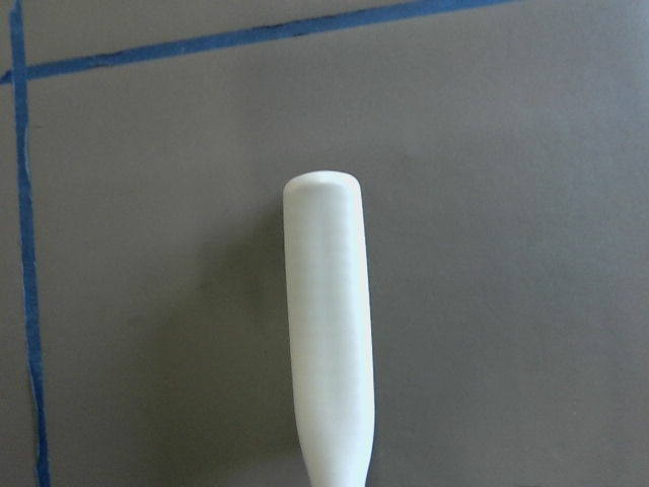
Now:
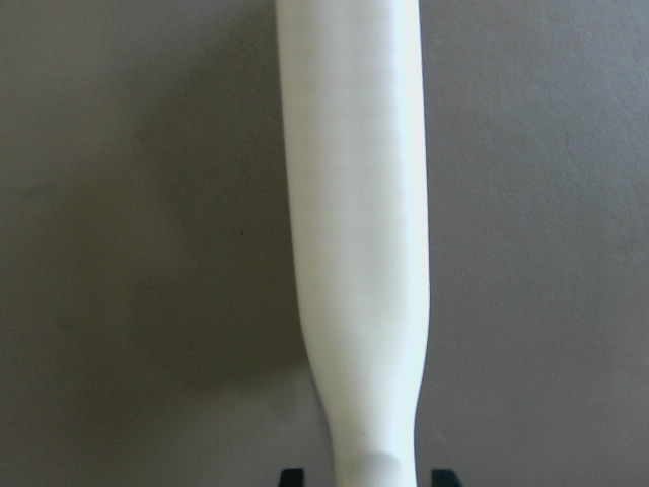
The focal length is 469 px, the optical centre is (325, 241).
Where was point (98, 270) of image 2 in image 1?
[171, 374]
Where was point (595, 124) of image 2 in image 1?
[503, 284]
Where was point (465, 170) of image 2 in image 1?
[415, 314]
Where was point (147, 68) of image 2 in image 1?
[208, 244]
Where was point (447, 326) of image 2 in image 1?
[405, 421]
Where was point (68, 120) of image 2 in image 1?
[157, 276]
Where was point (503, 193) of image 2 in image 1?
[441, 329]
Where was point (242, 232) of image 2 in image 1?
[266, 351]
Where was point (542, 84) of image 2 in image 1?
[465, 257]
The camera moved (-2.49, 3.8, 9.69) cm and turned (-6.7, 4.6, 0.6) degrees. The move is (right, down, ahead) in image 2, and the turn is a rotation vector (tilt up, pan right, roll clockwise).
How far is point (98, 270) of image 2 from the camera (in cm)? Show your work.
Match in image 1: (171, 374)
Lens distortion: small
Corrected for the turn = (171, 374) rotated by (6.7, -4.6, -0.6) degrees = (134, 321)
Disparity in y = 321 - 270 = 51 px
Pixels from centre = 321 - 241 = 80 px
Depth = (focal length * move down - pixels from centre * move ahead) / disparity = (469 * 3.8 - 80 * 9.69) / 51 = (1782.2 - 775.2) / 51 = 1007 / 51 = 19.7 cm
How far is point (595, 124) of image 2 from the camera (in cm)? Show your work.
Match in image 1: (503, 284)
Lens distortion: small
Corrected for the turn = (503, 284) rotated by (6.7, -4.6, -0.6) degrees = (461, 227)
Disparity in x = 461 - 595 = -134 px
Pixels from centre = 461 - 325 = 136 px
Depth = (focal length * move right - pixels from centre * move ahead) / disparity = (469 * (-2.49) - 136 * 9.69) / (-134) = (-1167.81 - 1317.84) / (-134) = -2485.65 / (-134) = 18.5 cm
